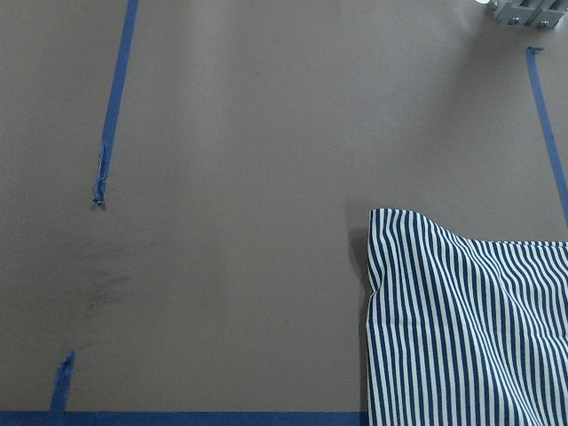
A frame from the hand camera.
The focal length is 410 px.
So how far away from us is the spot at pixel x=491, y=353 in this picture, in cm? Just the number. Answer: 30.1
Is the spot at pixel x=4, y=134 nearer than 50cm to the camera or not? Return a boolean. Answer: True
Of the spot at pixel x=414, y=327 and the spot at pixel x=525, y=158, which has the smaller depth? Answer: spot at pixel x=414, y=327
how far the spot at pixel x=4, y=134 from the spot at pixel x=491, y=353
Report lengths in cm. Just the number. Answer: 41.3
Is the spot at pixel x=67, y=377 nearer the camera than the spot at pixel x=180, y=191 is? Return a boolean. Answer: True
